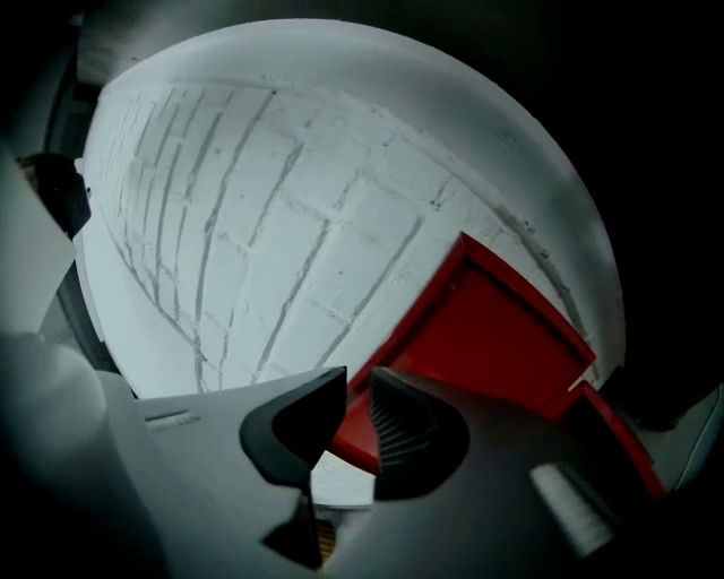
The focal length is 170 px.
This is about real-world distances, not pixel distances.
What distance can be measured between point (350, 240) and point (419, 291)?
7.6 cm

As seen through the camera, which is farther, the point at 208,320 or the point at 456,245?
the point at 208,320

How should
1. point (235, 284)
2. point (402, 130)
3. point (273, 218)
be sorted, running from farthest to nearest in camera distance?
1. point (235, 284)
2. point (273, 218)
3. point (402, 130)

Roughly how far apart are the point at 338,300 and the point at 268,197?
0.388 ft

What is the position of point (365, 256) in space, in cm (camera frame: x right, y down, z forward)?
(0.4, -2.7, 14.6)

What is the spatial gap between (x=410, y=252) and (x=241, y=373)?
297mm

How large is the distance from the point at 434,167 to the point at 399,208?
4.4cm

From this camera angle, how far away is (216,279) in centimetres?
17.2

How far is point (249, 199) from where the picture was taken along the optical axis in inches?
5.45

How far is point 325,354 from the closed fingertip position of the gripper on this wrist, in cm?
9.0

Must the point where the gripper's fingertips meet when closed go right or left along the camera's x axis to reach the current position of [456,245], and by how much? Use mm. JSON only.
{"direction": "right", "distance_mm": 88}

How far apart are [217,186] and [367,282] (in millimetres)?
192

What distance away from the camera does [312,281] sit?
159 mm

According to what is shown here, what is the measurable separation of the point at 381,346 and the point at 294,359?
10.9 cm

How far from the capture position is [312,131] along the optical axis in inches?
4.47

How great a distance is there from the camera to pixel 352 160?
0.120 m

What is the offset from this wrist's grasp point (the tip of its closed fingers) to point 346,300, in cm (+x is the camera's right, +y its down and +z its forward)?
(-0.7, -4.1, 5.4)

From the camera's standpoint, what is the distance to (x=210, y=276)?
6.76 inches

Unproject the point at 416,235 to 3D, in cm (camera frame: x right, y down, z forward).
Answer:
(4.6, -4.3, 13.5)

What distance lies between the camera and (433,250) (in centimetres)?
13.7

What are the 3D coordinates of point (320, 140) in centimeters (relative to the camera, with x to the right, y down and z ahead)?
(-3.4, -12.3, 11.6)

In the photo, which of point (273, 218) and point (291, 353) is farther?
point (291, 353)

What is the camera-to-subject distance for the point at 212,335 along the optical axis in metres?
0.205

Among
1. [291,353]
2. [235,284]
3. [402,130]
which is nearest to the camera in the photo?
[402,130]

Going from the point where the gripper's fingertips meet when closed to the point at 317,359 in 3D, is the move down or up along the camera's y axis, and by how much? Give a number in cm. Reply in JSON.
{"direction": "down", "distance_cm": 3.1}

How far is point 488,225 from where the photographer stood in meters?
0.122
